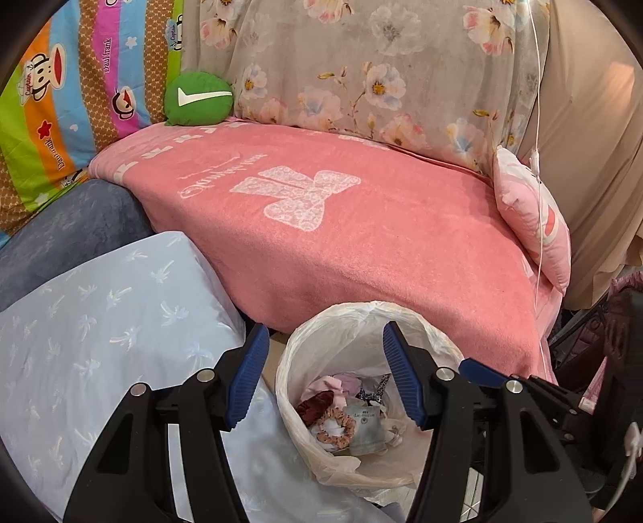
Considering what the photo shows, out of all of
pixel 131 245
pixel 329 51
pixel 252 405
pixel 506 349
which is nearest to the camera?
pixel 252 405

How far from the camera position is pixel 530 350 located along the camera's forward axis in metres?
0.293

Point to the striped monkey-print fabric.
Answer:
(60,100)

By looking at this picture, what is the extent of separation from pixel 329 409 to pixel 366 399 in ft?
0.304

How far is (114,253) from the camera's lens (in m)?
0.353

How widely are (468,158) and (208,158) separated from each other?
87.5 centimetres

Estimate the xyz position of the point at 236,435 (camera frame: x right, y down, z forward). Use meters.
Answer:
(-0.096, 0.181, 0.201)

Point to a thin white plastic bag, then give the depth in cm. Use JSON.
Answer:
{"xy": [321, 322], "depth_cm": 31.2}

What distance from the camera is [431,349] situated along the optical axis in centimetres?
31.8

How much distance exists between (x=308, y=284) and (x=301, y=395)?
7.61 inches

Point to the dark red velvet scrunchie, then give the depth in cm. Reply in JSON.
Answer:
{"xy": [316, 404], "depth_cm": 36.3}

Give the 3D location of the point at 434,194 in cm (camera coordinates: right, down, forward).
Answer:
(28.5, -18.3, 59.5)

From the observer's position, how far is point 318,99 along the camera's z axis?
2.701 feet

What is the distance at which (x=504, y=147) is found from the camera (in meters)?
0.629

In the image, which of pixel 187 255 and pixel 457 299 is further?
pixel 187 255

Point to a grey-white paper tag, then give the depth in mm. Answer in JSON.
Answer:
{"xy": [363, 426], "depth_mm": 360}

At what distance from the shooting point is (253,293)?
47.5 cm

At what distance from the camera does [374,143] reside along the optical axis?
85.8 centimetres

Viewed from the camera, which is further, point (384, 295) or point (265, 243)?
point (265, 243)

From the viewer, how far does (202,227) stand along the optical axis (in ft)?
1.455

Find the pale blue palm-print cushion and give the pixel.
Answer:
[100, 342]

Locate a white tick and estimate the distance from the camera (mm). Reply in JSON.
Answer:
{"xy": [199, 98], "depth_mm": 843}

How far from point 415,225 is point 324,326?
11.23 inches
